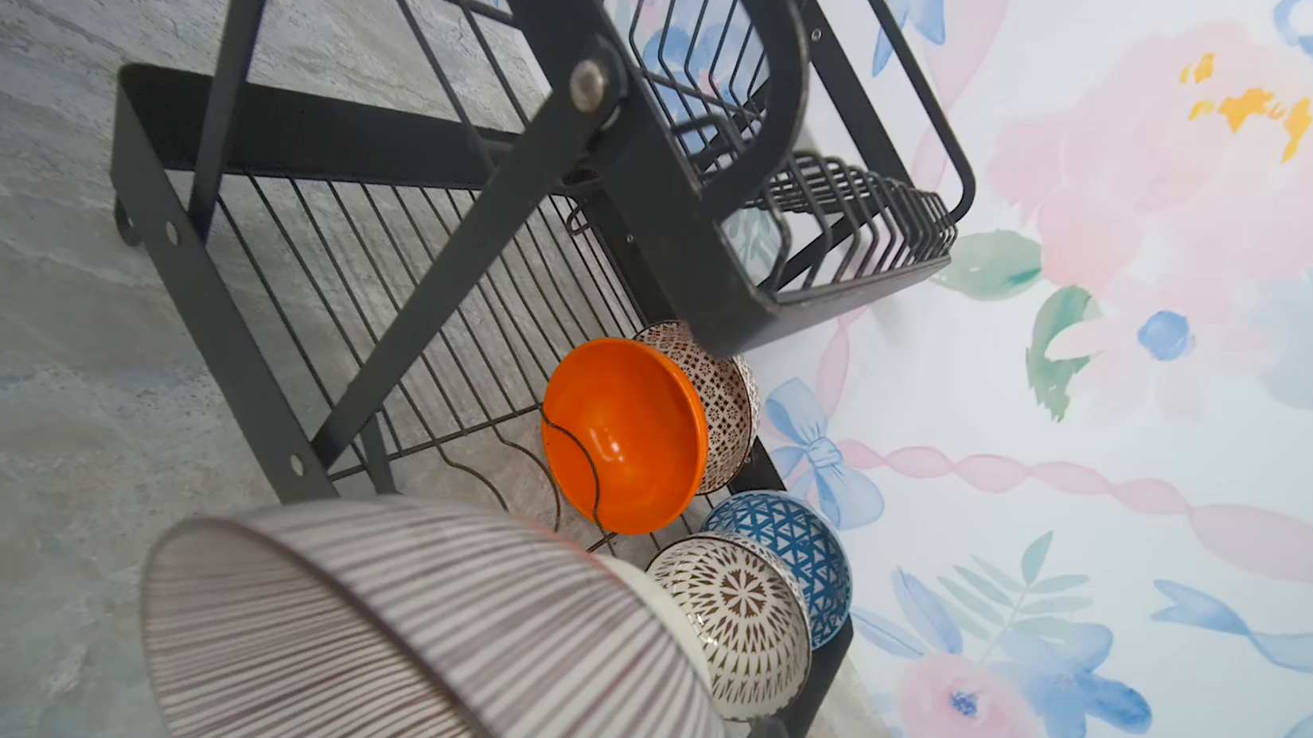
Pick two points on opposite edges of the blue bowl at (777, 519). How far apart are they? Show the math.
Actual size ≈ 10.9 cm
Edge pixels: (735, 494), (848, 615)
Size in pixels = sqrt((848 - 735)^2 + (615 - 494)^2) = 166 px
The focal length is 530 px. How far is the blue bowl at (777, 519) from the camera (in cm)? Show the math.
Depth = focal length * actual size / size in pixels = 530 * 10.9 / 166 = 34.8 cm
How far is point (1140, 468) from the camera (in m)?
0.377
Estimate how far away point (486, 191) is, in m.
0.124
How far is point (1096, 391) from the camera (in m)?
0.377
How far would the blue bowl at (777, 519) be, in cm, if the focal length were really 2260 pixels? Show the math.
Depth = focal length * actual size / size in pixels = 2260 * 10.9 / 166 = 148.4 cm
